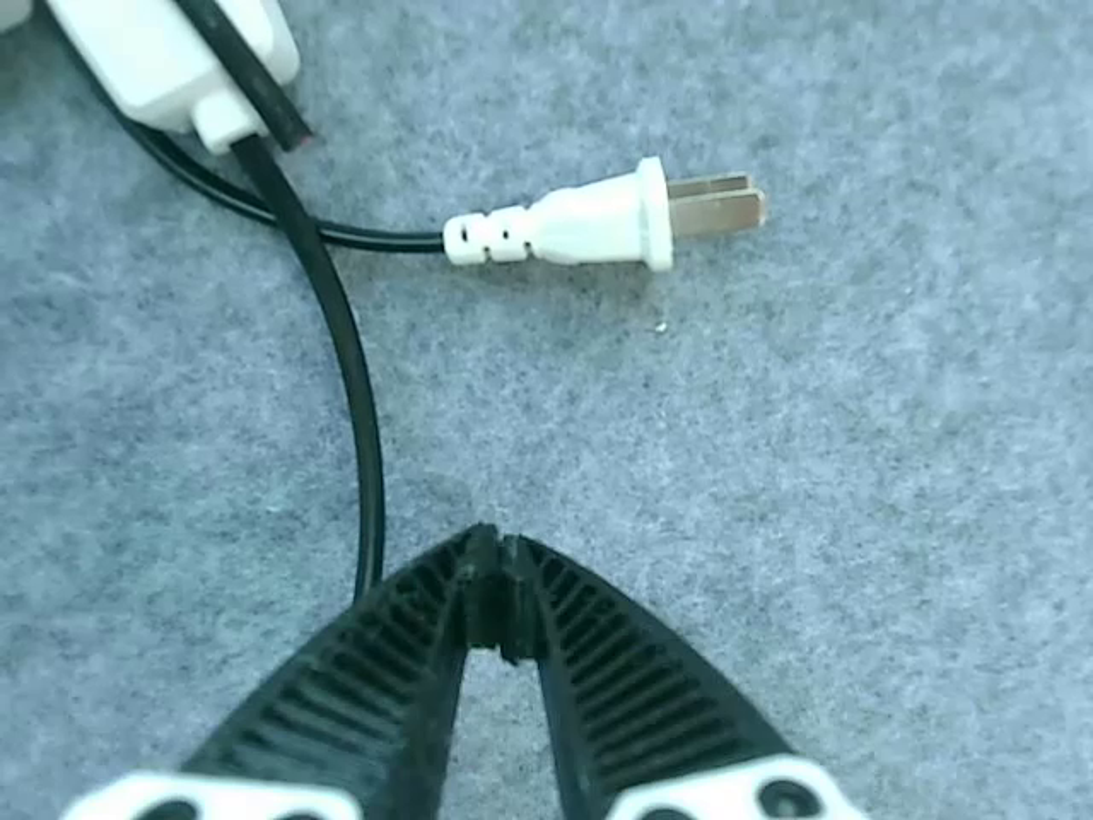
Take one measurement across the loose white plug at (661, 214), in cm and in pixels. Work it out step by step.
Actual size ≈ 4.7 cm
Edge pixels: (494, 210), (764, 217)
Size in pixels = √((764 - 494)² + (217 - 210)²) = 270 px
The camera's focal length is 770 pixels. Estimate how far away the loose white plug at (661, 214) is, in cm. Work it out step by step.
Depth = focal length × actual size / size in pixels = 770 × 4.7 / 270 = 13.4 cm
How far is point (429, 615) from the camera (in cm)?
10.7
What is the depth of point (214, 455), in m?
0.153
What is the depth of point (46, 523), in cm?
15.4
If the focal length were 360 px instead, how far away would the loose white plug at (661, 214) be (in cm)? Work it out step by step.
Depth = focal length × actual size / size in pixels = 360 × 4.7 / 270 = 6.3 cm
